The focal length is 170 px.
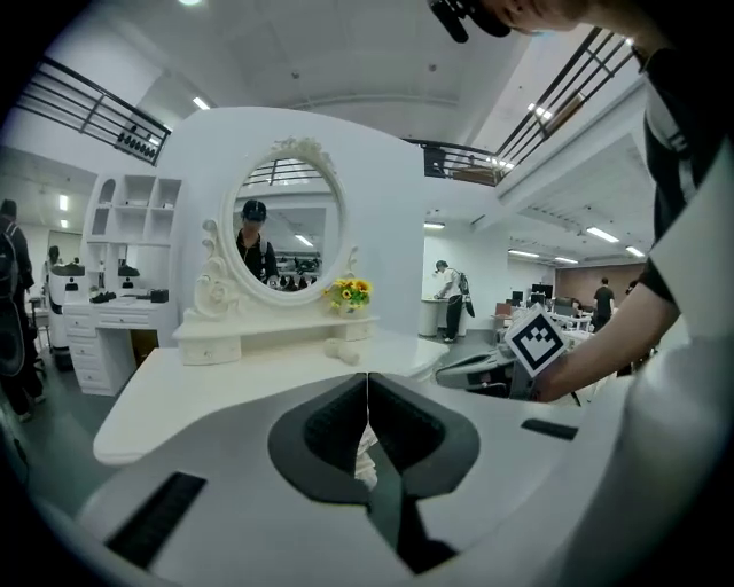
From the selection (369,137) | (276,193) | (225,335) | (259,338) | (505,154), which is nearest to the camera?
(225,335)

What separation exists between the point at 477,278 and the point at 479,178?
2.12m

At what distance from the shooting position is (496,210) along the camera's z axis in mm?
2422

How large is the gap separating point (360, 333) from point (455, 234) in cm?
386.8

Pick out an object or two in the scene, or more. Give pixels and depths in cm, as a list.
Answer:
- table [229,389]: 29.1 cm

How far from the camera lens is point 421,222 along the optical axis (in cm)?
111.1

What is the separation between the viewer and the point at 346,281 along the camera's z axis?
2.295 ft

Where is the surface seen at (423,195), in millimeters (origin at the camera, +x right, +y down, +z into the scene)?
(401, -685, 1108)

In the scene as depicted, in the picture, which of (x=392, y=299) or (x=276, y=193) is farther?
(x=392, y=299)

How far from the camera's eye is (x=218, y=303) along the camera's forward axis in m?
0.44

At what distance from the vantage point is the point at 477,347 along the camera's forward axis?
2788 mm

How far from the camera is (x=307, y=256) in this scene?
27.72 inches

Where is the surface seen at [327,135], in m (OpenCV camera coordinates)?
(-0.274, -1.078, 0.943)

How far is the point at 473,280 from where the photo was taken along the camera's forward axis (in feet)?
11.83

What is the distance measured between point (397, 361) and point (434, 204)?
9.715ft

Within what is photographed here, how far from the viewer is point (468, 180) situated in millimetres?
2491

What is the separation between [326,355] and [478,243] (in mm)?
4284

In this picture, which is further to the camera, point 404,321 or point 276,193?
point 404,321
